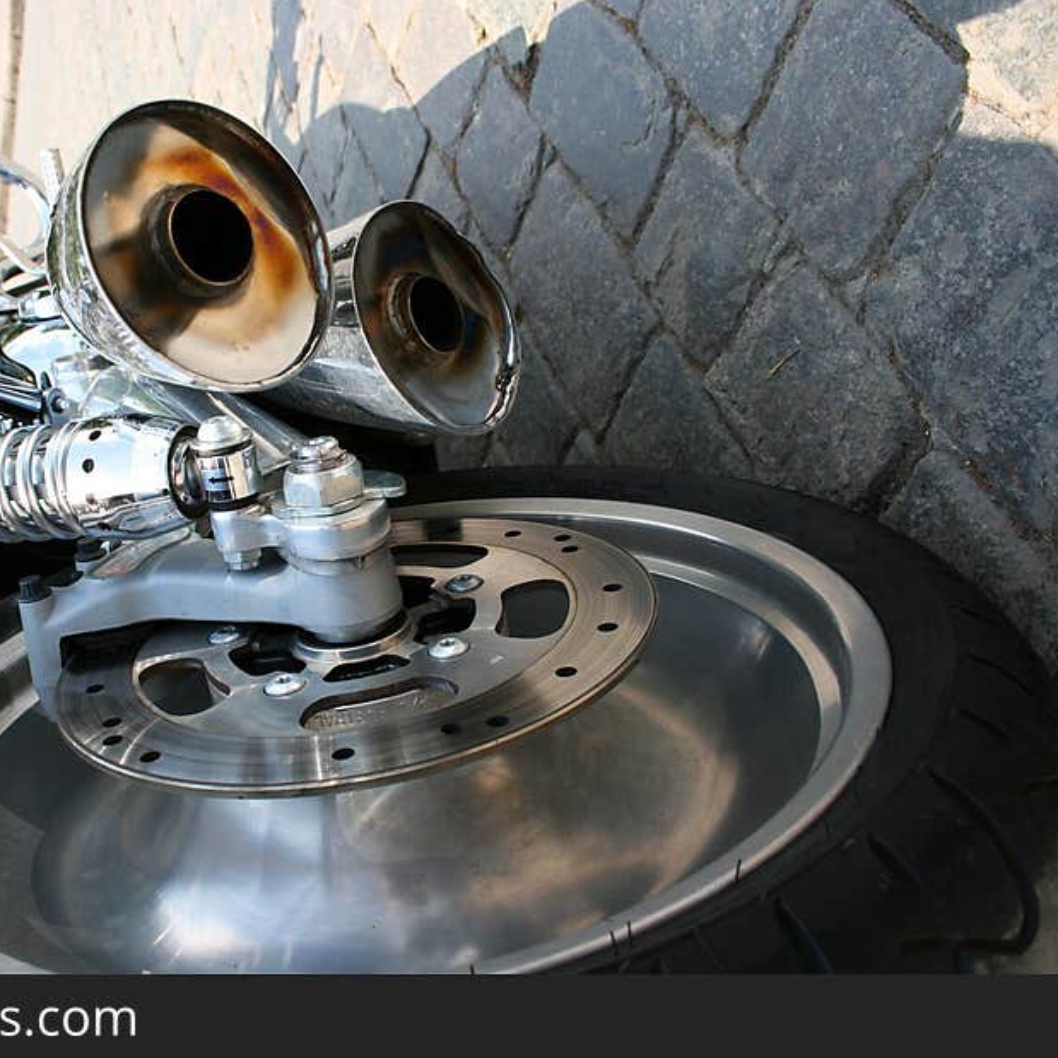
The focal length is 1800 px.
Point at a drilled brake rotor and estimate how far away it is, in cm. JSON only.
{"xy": [375, 693], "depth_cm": 75.6}
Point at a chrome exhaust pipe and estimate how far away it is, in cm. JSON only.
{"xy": [192, 252], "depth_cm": 81.2}
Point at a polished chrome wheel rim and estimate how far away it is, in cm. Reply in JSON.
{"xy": [407, 841], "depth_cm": 75.5}
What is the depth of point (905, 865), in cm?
62.0
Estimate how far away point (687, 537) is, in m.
0.859
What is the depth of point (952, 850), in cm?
62.6
